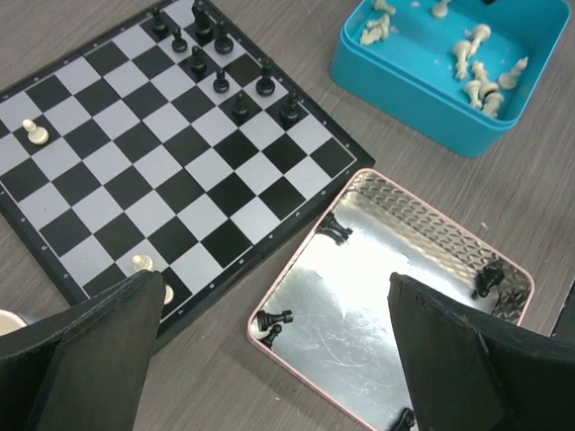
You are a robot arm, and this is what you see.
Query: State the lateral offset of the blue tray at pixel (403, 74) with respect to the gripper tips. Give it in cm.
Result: right 11.4
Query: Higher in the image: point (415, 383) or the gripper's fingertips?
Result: the gripper's fingertips
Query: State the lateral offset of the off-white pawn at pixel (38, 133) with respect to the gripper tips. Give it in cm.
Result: left 21.2
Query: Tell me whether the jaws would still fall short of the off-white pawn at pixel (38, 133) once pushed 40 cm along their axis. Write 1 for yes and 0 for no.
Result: 0
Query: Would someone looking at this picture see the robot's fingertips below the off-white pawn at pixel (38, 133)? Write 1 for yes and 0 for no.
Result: 1
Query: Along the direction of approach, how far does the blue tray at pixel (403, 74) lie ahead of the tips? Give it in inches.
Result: 10.0
